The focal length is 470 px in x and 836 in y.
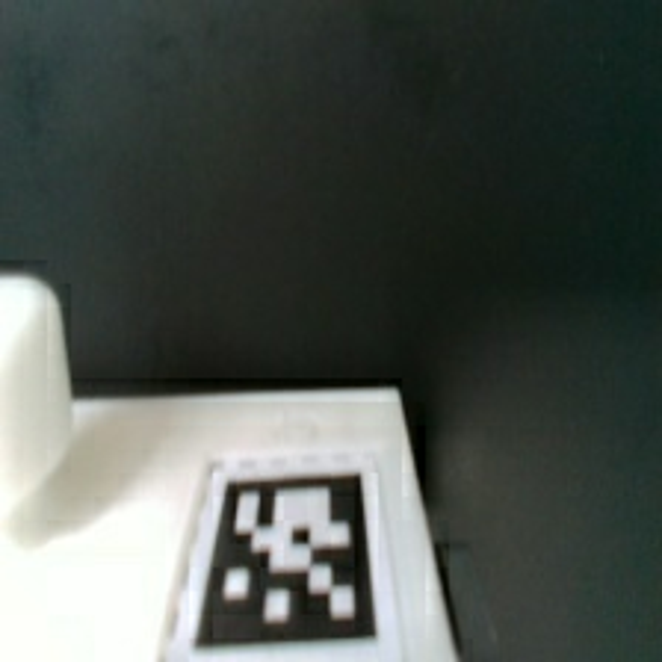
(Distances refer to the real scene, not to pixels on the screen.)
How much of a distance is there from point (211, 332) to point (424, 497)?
0.046m

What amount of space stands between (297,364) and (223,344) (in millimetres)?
14

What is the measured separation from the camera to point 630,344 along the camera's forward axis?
0.089 metres

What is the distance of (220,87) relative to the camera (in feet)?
0.263

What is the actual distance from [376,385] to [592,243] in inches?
1.64

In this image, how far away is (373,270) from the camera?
8.6cm

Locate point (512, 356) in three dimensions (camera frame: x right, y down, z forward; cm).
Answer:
(3.4, 0.3, 8.9)

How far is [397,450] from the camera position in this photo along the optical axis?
81mm

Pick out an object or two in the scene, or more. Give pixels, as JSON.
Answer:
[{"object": "tag", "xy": [297, 560]}]

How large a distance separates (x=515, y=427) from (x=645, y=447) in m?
0.026

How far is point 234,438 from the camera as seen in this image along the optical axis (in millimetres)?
83

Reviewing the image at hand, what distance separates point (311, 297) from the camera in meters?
0.087

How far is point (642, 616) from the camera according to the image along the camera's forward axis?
10.0 centimetres

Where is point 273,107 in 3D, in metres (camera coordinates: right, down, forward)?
(-0.011, -0.021, 0.081)

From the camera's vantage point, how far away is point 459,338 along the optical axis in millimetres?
88
